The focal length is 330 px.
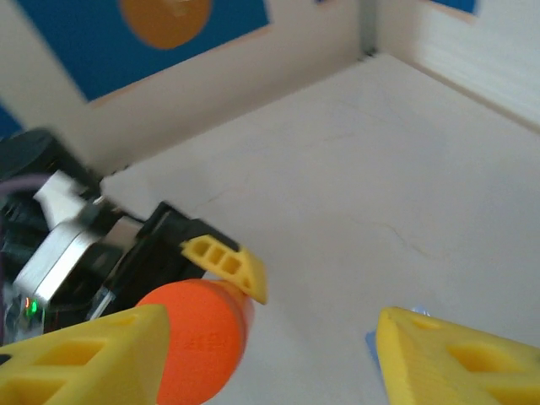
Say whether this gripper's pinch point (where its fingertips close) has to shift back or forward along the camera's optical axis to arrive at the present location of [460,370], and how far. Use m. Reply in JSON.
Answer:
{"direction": "back", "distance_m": 0.034}

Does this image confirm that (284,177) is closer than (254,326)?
No

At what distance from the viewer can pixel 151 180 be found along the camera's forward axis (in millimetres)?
654

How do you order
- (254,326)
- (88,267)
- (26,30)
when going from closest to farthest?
(88,267) → (254,326) → (26,30)

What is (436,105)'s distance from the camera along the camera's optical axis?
0.612 m

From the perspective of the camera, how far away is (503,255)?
409mm

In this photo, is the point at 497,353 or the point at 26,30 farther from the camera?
the point at 26,30

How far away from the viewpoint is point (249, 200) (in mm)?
563

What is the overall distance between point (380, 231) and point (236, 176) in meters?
0.271

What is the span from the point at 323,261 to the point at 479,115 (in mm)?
391

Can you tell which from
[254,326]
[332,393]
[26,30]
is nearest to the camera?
[332,393]

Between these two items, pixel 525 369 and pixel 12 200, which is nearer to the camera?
pixel 525 369

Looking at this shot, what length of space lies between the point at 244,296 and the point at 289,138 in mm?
475

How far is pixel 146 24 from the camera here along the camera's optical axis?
0.606 meters

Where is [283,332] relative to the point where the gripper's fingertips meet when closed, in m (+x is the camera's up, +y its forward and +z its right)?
(-0.127, 0.314, 0.018)

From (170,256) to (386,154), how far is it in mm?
434

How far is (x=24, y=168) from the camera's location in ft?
0.710

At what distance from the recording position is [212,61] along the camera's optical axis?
702mm

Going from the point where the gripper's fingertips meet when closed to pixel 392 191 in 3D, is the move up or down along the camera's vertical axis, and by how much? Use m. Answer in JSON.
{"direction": "up", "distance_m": 0.051}

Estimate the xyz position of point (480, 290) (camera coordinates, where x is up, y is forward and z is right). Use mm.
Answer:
(-104, 389, 251)

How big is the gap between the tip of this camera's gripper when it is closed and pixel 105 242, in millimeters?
131

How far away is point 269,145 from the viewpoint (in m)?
0.644

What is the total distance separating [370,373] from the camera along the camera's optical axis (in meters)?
0.359

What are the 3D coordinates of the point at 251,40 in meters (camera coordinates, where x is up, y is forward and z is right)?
(0.349, 0.709, -0.037)

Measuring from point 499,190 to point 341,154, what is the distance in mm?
241

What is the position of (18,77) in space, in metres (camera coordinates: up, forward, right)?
(0.220, 0.577, -0.438)

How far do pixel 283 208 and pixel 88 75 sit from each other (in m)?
0.451
